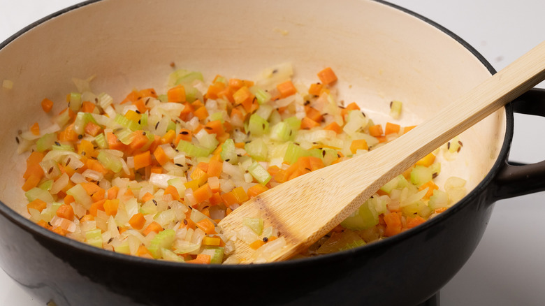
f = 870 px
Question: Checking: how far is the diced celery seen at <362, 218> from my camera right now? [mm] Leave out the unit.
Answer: 431

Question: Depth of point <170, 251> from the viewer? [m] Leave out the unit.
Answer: 0.405

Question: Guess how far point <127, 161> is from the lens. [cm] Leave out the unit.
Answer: 47.7

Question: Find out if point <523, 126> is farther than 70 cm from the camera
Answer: no

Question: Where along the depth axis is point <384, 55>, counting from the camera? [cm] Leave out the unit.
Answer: 51.1

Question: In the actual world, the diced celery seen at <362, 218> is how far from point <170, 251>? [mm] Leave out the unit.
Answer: 96

